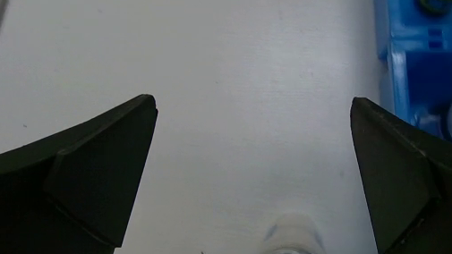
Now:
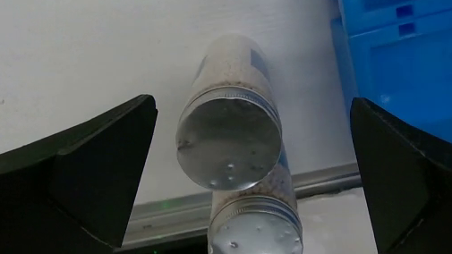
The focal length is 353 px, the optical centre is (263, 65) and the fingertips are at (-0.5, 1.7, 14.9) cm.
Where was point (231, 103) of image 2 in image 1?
out of view
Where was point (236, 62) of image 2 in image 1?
[301, 233]
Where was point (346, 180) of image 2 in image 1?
out of view
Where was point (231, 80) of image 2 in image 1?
[296, 244]
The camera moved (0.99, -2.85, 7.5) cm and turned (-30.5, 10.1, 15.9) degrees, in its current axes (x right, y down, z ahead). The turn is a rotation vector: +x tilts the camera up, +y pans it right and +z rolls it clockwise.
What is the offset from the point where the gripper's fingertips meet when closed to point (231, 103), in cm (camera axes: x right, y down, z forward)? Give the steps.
In image 1: out of view, so can't triangulate
Depth by eye ~ 17.7 cm
Right of the camera = (x - centre x) * depth / focal length = (231 - 263) * 17.7 / 353 = -1.6 cm
Down from the camera = (y - centre y) * depth / focal length = (103 - 65) * 17.7 / 353 = 1.9 cm
Offset = (right, down, depth) - fingertips = (-1.6, 1.9, 17.7) - (-0.5, 1.7, 14.9) = (-1.1, 0.2, 2.8) cm
Would closing now pinch that exact spot? no
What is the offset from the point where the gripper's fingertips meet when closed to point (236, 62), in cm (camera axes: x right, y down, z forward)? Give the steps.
In image 1: (301, 233)
Lens distortion: small, but the parallax is too slight for a reliable depth
Depth by eye ~ 23.4 cm
Right of the camera = (x - centre x) * depth / focal length = (236 - 263) * 23.4 / 353 = -1.8 cm
Down from the camera = (y - centre y) * depth / focal length = (62 - 65) * 23.4 / 353 = -0.2 cm
Offset = (right, down, depth) - fingertips = (-1.8, -0.2, 23.4) - (-0.5, 1.7, 14.9) = (-1.3, -1.9, 8.5) cm
Would closing now pinch that exact spot? no
